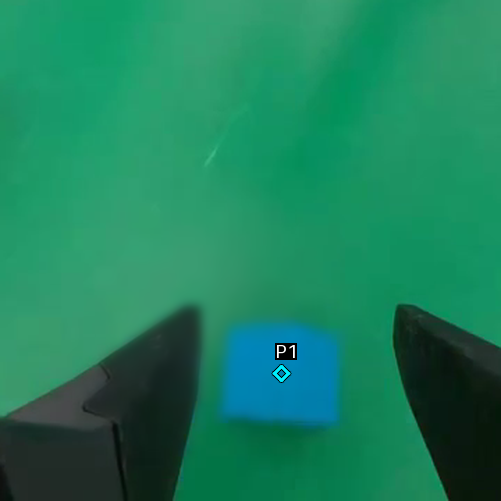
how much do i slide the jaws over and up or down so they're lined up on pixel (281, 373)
Adjust 2 mm to the left and 25 mm down.

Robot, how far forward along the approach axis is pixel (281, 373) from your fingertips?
About 19 mm, forward only.

